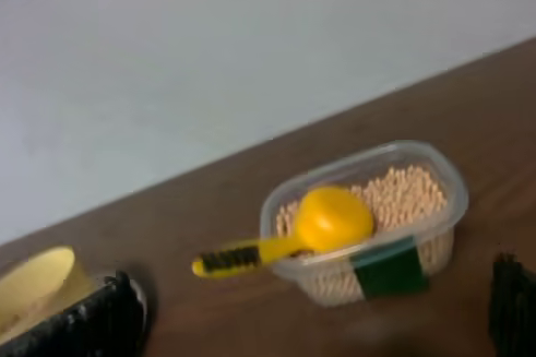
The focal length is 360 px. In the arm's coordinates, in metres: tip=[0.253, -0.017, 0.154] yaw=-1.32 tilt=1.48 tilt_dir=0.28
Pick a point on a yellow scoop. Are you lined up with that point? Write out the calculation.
Yellow scoop: at (333, 224)
Where the gripper would land if lowered straight down: below the image
Gap right in the image ≈ -0.010 m
Gap up in the image ≈ 0.150 m
Image right, in the arm's axes = (cos(yaw), sin(yaw)) = (cos(-1.32), sin(-1.32)) = (0.248, -0.969)
Image up, in the arm's axes = (-sin(yaw), cos(yaw)) = (0.969, 0.248)
Move = gap right · image right + gap up · image up = -0.010 · (0.248, -0.969) + 0.150 · (0.969, 0.248) = (0.143, 0.047) m
Goal = tip + move = (0.253, -0.017) + (0.143, 0.047) = (0.396, 0.030) m
Length of the move = √(0.143² + 0.047²) = 0.151 m
Lined up (within 0.02 m)? 0.151 ≥ 0.02, so no
